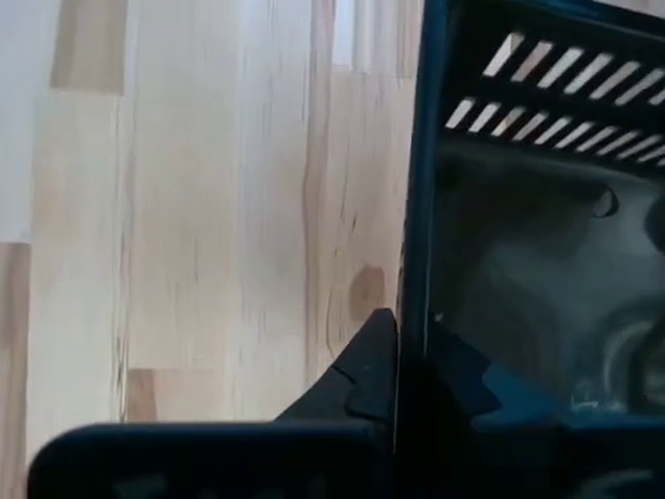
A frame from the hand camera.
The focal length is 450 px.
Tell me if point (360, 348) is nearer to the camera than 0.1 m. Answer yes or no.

Yes

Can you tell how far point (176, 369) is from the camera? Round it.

22 cm or so.

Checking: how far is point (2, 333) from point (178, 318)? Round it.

The distance is about 8 cm.

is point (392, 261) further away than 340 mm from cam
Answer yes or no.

No

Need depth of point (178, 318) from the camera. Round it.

Depth: 22 cm.

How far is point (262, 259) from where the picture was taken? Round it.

I'd estimate 22 cm.

